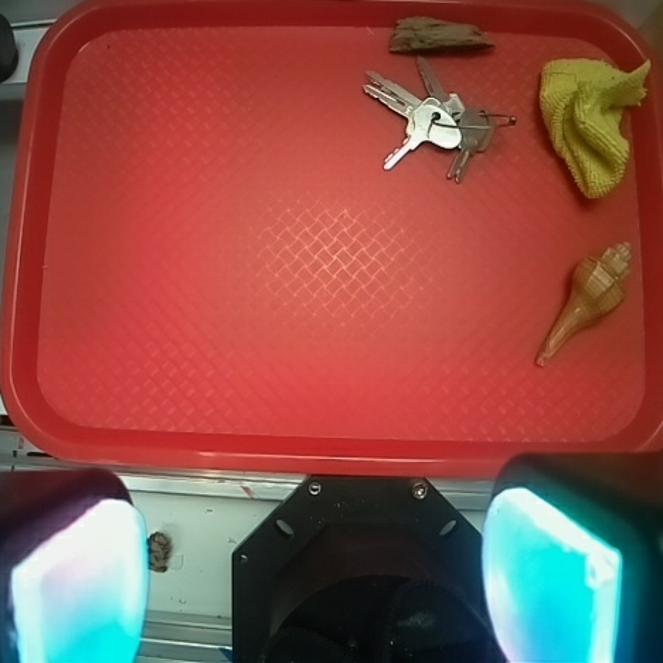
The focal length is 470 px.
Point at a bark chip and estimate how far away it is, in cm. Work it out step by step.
Location: (438, 37)
Edge pixels: (393, 35), (483, 35)
Size in the image = 483 - 393 = 90 px
Physical size ≈ 5.7 cm
Distance from the camera = focal length * physical size / size in the image = 470 * 5.7 / 90 = 29.8 cm
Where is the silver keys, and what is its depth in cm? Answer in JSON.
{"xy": [435, 122], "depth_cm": 28.7}
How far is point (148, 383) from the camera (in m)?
0.282
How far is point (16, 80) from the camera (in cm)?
30.7
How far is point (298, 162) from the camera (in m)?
0.291
